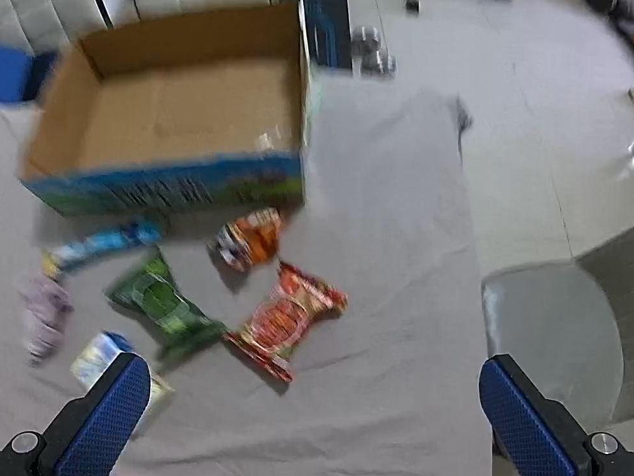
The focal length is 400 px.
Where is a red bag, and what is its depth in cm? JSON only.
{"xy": [288, 321], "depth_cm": 37.7}
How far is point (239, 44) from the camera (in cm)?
47.3
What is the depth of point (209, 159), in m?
0.320
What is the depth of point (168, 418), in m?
0.342
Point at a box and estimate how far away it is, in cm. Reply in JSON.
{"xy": [168, 186], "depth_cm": 35.6}
